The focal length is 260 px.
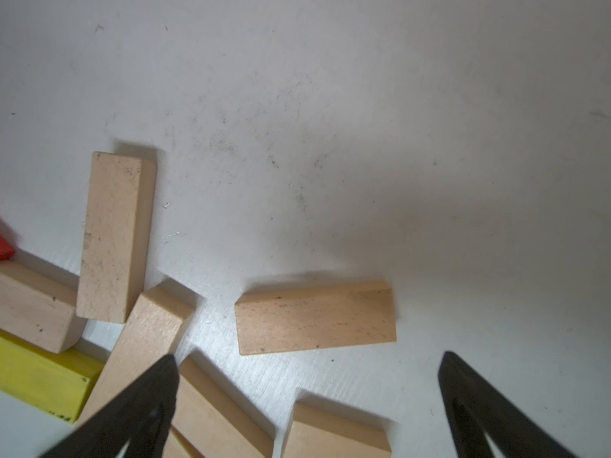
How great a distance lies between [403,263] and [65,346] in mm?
215

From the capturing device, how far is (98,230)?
14.7 cm

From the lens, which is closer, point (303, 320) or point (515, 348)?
point (303, 320)

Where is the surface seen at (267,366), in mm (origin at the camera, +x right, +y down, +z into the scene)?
(-25, 83, 168)

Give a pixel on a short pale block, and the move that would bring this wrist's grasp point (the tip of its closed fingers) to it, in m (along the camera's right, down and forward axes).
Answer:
[314, 317], offset (0.007, -0.001, 0.057)

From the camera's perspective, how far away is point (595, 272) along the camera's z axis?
0.173 m

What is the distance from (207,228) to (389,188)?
11.7 cm

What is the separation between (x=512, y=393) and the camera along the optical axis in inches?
6.87

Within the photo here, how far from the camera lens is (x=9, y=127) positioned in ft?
0.502

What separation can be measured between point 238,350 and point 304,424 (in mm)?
58

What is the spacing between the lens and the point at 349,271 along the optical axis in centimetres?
16.6

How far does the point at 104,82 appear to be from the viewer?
0.154 meters

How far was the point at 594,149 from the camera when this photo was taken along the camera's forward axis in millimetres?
170

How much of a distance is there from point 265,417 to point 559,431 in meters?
0.196

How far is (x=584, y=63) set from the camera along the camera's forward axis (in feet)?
0.549

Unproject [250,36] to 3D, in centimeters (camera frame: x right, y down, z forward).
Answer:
(-3.4, -11.1, 15.6)
